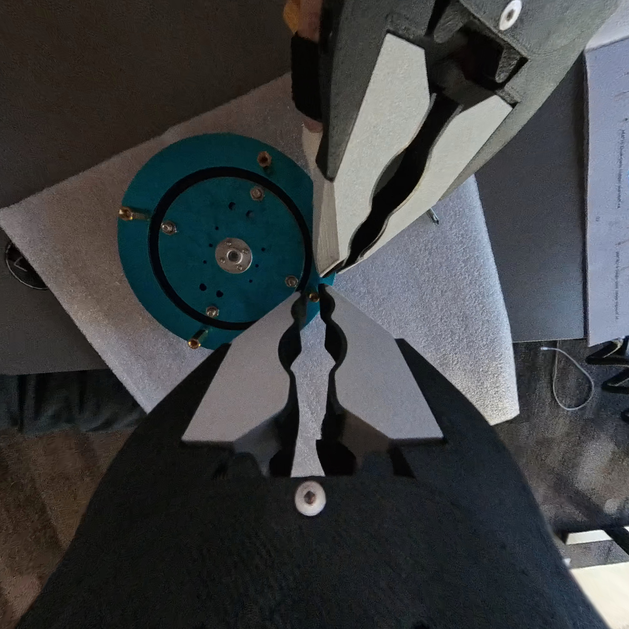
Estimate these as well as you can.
nearer the camera, the spot at pixel 587,60 or the spot at pixel 501,117	the spot at pixel 501,117
shallower of the spot at pixel 611,134 and the spot at pixel 331,421	the spot at pixel 331,421
the spot at pixel 477,96 range from camera	9 centimetres
the spot at pixel 592,557 compared to the spot at pixel 187,577, nearer	the spot at pixel 187,577
distance from the spot at pixel 477,96 to the spot at pixel 611,134	17 centimetres
